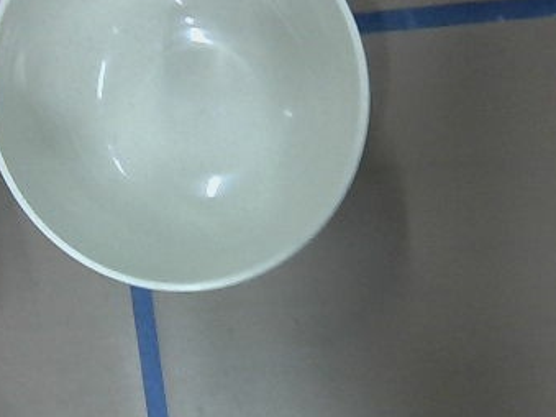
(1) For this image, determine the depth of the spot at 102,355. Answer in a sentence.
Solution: The camera depth at the spot at 102,355 is 15.0 in.
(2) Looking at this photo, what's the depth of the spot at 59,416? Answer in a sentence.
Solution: The spot at 59,416 lies at roughly 15.1 in from the camera.
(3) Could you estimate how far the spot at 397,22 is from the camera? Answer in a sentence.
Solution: The spot at 397,22 appears at a camera distance of 14.2 in.
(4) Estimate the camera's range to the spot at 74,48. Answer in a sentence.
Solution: Measured from the camera, the spot at 74,48 is 13.8 in away.
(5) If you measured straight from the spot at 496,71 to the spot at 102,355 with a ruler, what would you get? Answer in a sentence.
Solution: Between the spot at 496,71 and the spot at 102,355, the distance is 9.4 in.
